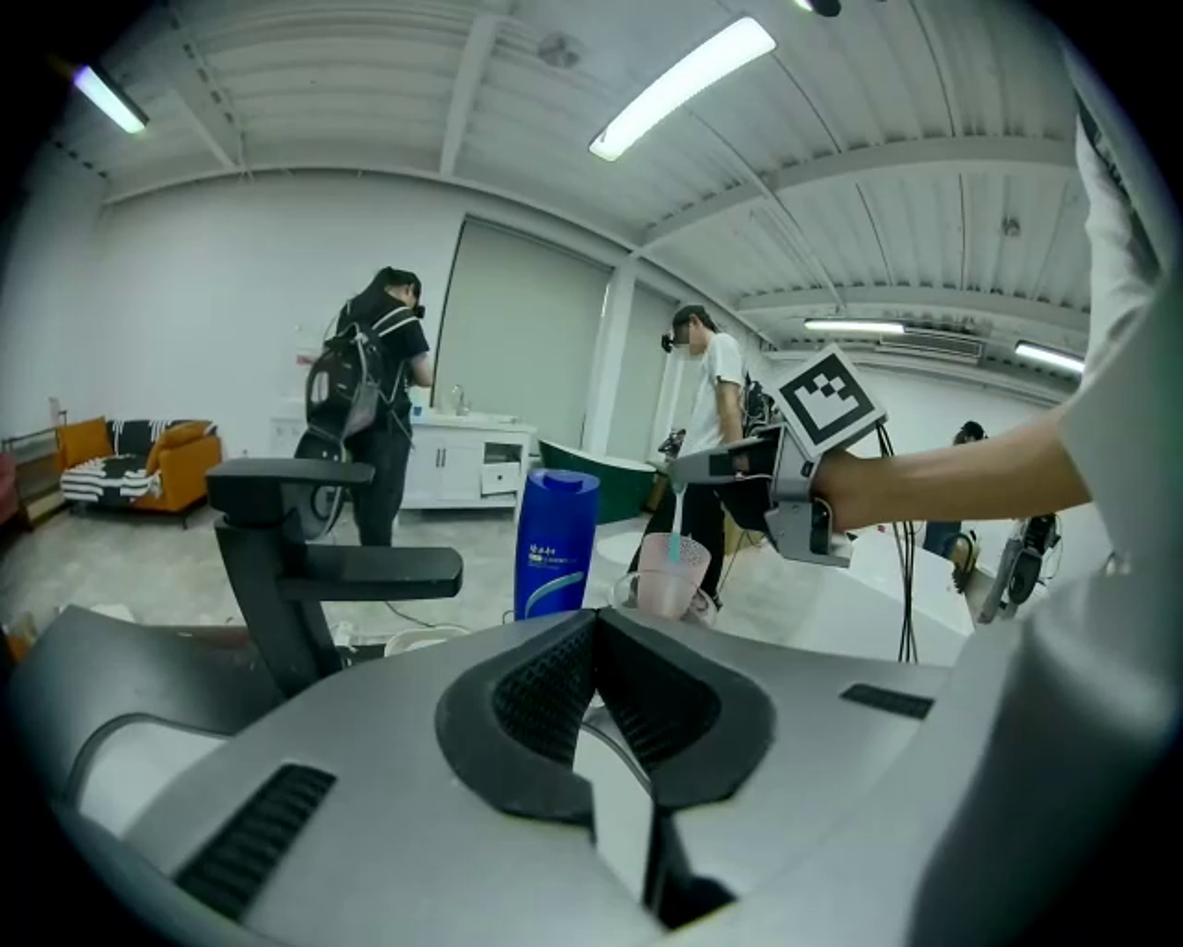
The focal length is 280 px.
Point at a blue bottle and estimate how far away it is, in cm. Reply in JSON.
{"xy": [561, 504], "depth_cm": 18.2}
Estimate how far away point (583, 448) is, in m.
3.049
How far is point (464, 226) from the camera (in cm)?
185.3
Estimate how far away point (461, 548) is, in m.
1.684
